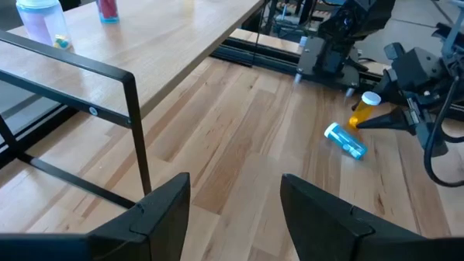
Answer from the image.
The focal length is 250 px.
the small yellow bottle fingertip range	375 mm
